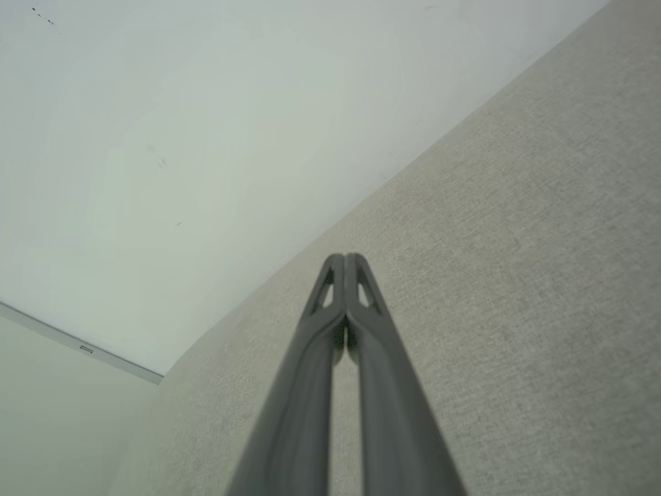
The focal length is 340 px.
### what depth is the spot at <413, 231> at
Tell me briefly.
In camera coordinates, the spot at <413, 231> has a depth of 310 millimeters.

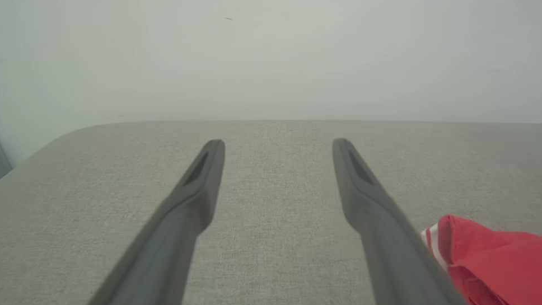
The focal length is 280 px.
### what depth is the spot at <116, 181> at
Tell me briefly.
In camera coordinates, the spot at <116, 181> has a depth of 348 millimeters.

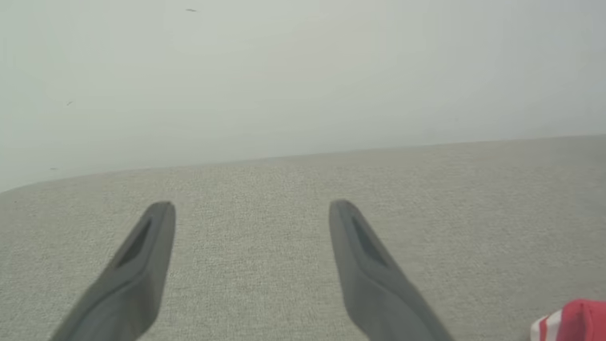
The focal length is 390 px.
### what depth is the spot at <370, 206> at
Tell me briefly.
In camera coordinates, the spot at <370, 206> has a depth of 371 millimeters.

